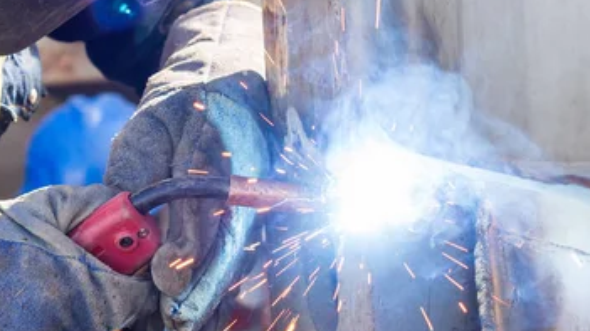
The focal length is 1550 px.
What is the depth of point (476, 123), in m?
0.972
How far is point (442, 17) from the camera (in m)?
1.009
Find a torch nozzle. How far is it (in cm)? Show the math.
Location: (232, 194)
Edge pixels: (133, 194), (323, 197)
Size in the image = √((323 - 133)² + (197 - 194)²) = 190 px
True size ≈ 13.4 cm
Distance from the camera = focal length × true size / size in the image = 1550 × 13.4 / 190 = 109.3 cm
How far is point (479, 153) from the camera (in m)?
0.970
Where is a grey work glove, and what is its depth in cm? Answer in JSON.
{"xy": [184, 145], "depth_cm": 117.9}
